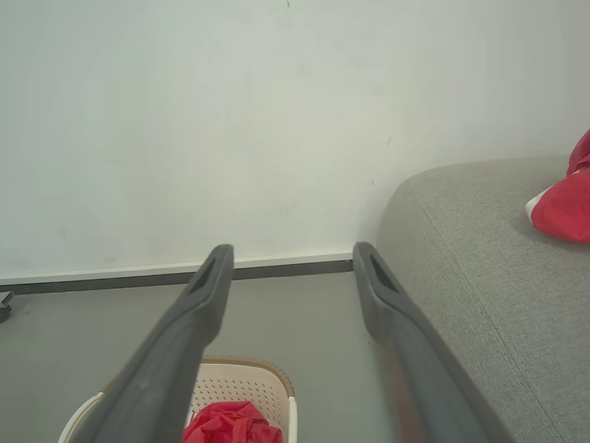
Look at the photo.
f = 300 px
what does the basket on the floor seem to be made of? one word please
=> plastic
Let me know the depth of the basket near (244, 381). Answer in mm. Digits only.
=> 484
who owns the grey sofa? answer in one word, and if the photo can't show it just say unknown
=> unknown
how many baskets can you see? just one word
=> one
